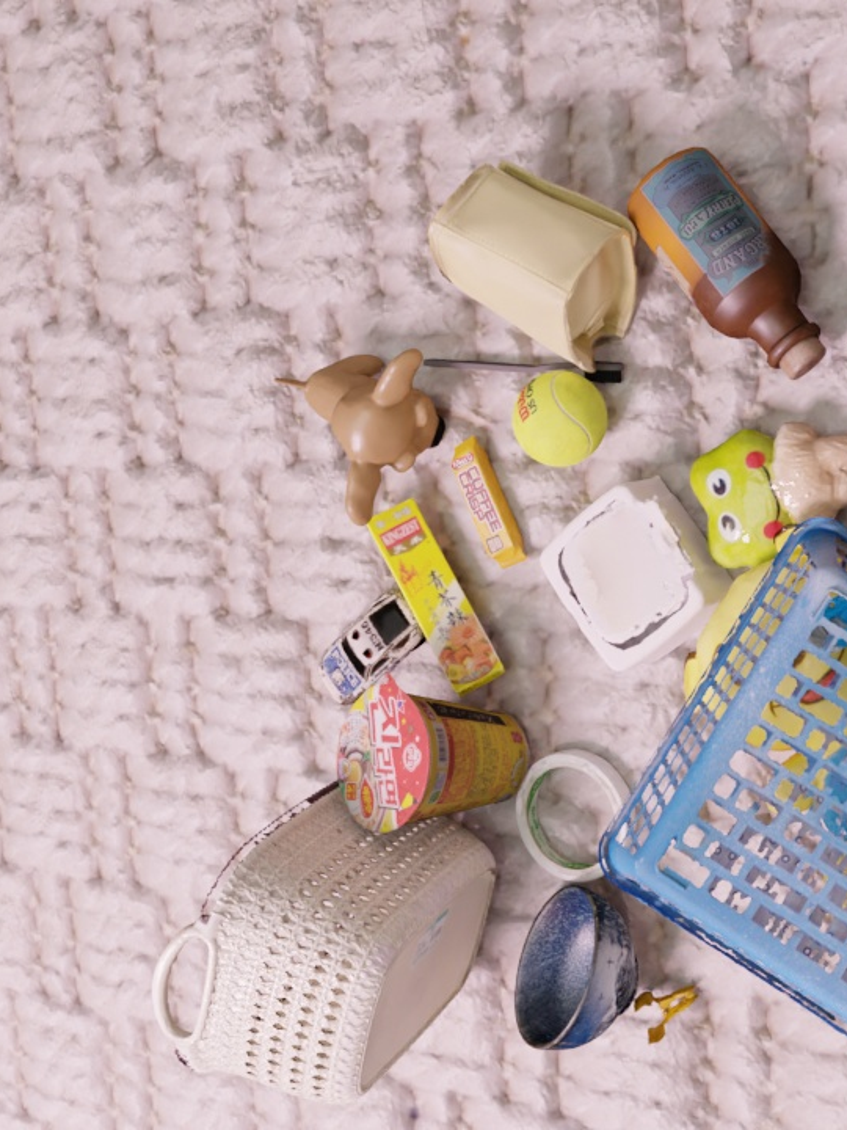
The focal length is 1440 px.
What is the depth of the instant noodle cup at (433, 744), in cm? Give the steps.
Endpoints: (337, 754), (529, 754)
True size ≈ 13.7 cm
Size in pixels = 529 − 337 = 192 px
Distance = focal length × true size / size in pixels = 1440 × 13.7 / 192 = 102.8 cm
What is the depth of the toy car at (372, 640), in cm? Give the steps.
Endpoints: (327, 682), (410, 614)
True size ≈ 8.3 cm
Size in pixels = √((410 − 327)² + (682 − 614)²) = 107 px
Distance = focal length × true size / size in pixels = 1440 × 8.3 / 107 = 111.7 cm
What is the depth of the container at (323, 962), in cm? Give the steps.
Endpoints: (449, 817), (254, 1082)
True size ≈ 23.4 cm
Size in pixels = √((449 − 254)² + (1082 − 817)²) = 329 px
Distance = focal length × true size / size in pixels = 1440 × 23.4 / 329 = 102.4 cm
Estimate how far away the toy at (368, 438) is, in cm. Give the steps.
Endpoints: (283, 376), (365, 525)
True size ≈ 12.4 cm
Size in pixels = √((365 − 283)² + (525 − 376)²) = 170 px
Distance = focal length × true size / size in pixels = 1440 × 12.4 / 170 = 105.0 cm
